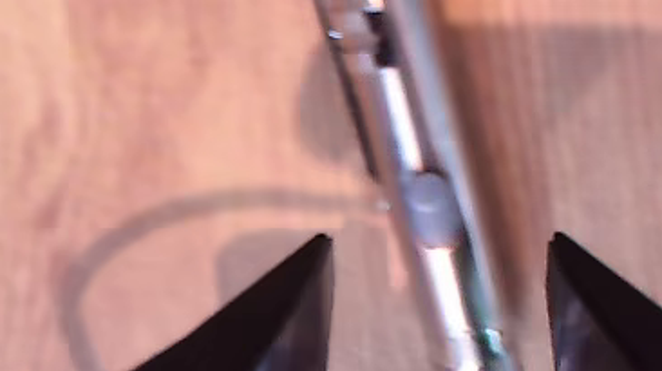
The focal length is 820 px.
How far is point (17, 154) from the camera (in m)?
0.142
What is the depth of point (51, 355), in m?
0.151
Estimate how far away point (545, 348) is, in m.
0.162
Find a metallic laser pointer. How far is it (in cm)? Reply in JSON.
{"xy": [373, 9], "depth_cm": 12.9}
